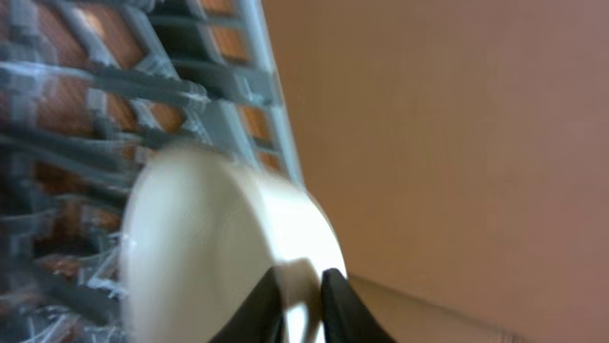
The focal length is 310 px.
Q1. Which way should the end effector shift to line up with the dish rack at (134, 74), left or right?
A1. Aligning the TCP with the dish rack at (134, 74) requires a shift to the left.

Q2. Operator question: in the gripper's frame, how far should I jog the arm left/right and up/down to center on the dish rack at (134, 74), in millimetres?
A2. The sideways and vertical offset from the gripper's axis to the dish rack at (134, 74) is 95 millimetres left and 48 millimetres up.

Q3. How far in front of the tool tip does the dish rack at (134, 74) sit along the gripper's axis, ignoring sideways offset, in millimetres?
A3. The gripper's remaining advance to be level with the dish rack at (134, 74) is 107 millimetres.

